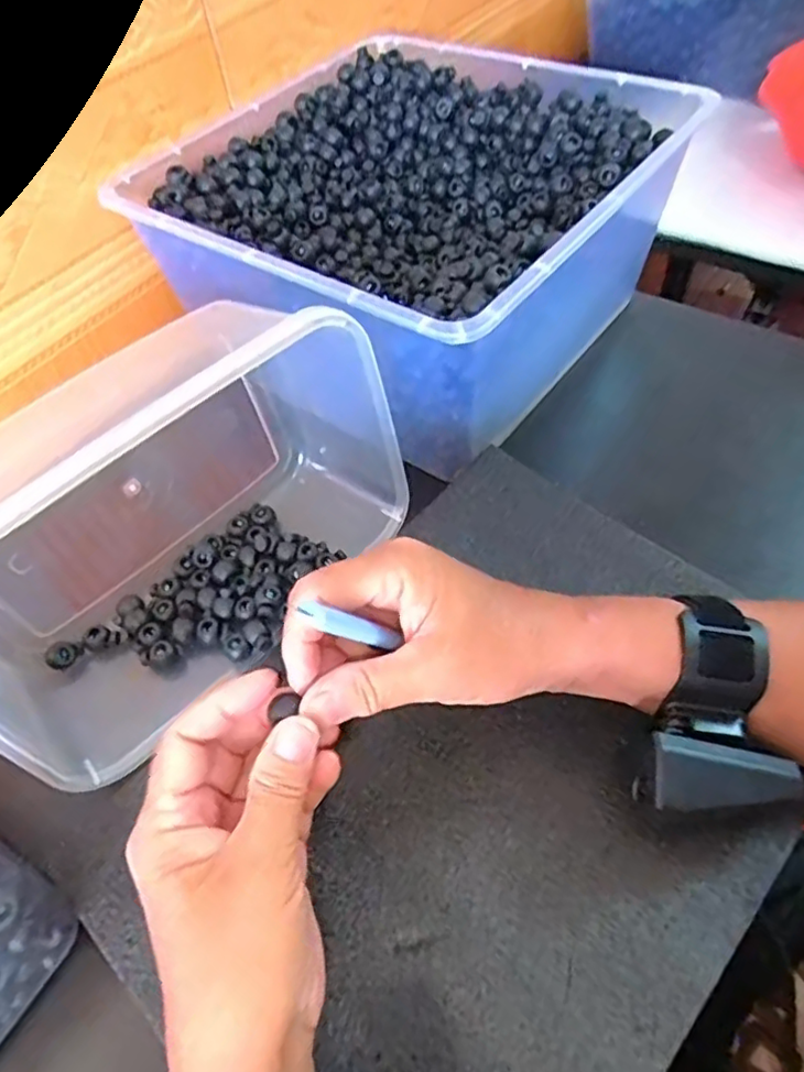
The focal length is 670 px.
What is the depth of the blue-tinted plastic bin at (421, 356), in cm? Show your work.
Opposite edges: (138, 162), (519, 426)
Real size: about 33.5 cm
Size in the image = sqrt((519 - 138)^2 + (426 - 162)^2) = 464 px
Depth = focal length * real size / size in the image = 670 * 33.5 / 464 = 48.4 cm
